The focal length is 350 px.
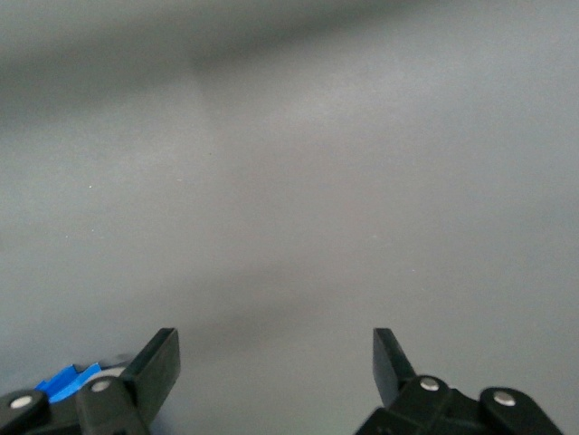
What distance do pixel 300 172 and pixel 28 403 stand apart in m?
0.47

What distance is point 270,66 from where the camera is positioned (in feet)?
1.68

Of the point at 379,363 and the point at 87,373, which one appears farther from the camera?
the point at 87,373

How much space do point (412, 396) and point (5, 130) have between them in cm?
65.7

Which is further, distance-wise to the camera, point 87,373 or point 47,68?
point 87,373

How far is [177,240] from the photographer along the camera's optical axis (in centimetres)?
55.9

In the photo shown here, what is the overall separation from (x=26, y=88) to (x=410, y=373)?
63.6cm

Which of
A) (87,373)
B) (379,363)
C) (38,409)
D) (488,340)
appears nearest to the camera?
(38,409)

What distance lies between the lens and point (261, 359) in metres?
0.60

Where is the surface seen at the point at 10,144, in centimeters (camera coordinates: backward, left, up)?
(-52.8, 42.8, 11.3)

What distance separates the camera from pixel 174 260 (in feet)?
1.85

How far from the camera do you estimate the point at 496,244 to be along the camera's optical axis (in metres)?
0.57

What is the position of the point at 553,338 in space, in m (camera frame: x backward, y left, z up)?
(-0.600, -0.452, -0.207)

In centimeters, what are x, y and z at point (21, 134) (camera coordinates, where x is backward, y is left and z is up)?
(-52.5, 41.0, 12.8)

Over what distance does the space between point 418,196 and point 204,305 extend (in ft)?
1.28

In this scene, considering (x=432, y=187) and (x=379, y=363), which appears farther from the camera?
(x=432, y=187)

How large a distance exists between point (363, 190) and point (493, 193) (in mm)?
208

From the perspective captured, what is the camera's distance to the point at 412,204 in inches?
21.78

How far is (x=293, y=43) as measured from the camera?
50.7 centimetres

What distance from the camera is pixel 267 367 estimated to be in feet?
1.98

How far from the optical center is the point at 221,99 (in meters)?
0.52

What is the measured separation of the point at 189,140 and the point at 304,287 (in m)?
0.29

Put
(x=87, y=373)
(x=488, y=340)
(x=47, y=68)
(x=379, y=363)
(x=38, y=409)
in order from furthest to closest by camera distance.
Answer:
1. (x=488, y=340)
2. (x=87, y=373)
3. (x=47, y=68)
4. (x=379, y=363)
5. (x=38, y=409)
